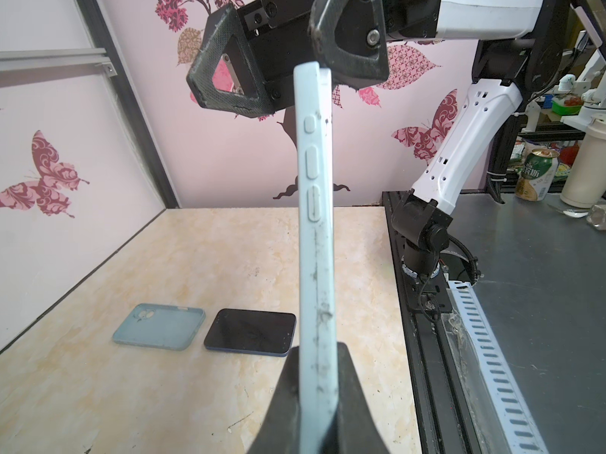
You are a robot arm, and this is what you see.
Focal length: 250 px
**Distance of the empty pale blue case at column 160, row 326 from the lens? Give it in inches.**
19.1in

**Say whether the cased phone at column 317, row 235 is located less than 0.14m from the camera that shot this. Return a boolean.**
true

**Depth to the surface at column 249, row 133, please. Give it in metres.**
0.749m

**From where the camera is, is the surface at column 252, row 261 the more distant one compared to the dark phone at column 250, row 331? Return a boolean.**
true

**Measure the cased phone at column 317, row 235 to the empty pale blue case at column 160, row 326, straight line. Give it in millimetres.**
514mm

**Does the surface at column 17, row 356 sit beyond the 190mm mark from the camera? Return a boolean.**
true

